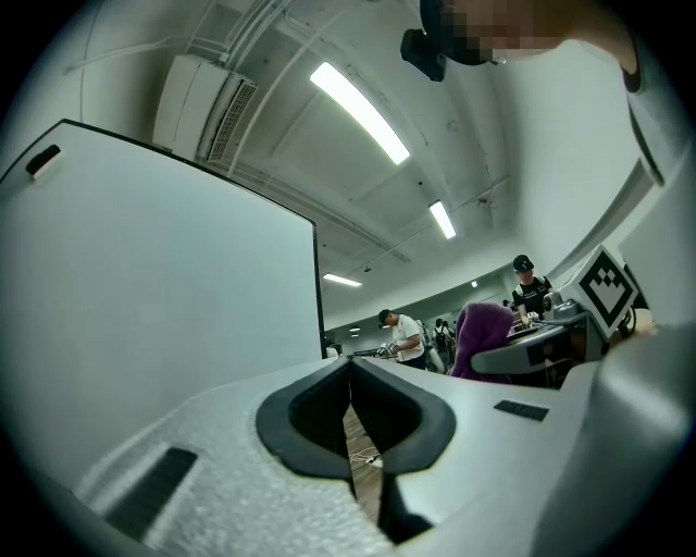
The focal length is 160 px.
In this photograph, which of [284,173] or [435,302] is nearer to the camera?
[284,173]

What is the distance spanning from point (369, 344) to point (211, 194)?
5686mm

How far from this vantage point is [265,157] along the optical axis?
68.73 inches

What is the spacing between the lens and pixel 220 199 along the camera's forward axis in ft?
1.345

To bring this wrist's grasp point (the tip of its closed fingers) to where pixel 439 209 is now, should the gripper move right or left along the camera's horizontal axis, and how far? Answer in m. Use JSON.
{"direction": "right", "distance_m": 1.409}

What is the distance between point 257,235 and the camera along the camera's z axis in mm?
478

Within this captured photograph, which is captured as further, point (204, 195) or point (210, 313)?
point (204, 195)

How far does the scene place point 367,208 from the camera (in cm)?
286.8

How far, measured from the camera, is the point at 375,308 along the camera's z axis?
16.507 ft

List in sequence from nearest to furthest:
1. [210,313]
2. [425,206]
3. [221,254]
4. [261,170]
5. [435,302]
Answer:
1. [210,313]
2. [221,254]
3. [261,170]
4. [425,206]
5. [435,302]

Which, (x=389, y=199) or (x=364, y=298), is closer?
(x=389, y=199)

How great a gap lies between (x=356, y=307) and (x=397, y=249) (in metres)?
2.377

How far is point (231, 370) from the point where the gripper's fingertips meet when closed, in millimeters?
360

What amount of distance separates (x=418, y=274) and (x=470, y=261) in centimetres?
141.2

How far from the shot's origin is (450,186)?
95.48 inches

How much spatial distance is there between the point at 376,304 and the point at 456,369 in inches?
196.47

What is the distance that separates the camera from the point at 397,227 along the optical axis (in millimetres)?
3434

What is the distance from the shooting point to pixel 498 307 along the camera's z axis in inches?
5.21

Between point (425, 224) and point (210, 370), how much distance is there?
4.006 meters

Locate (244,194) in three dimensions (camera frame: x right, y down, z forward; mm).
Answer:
(-362, -287, 486)

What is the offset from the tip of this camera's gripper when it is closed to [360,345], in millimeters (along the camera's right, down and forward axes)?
(444, 2390, 5403)

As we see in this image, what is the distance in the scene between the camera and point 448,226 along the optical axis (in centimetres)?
263.2

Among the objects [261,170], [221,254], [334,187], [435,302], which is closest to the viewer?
[221,254]

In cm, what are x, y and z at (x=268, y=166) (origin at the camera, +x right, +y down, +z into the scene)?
(-108.0, -148.5, 186.8)

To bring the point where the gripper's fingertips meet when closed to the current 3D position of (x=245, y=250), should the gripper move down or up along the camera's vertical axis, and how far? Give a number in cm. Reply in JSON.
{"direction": "up", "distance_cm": 12.7}

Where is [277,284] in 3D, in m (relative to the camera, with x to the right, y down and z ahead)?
(-0.210, 0.026, 0.474)

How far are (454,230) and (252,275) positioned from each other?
3.361m
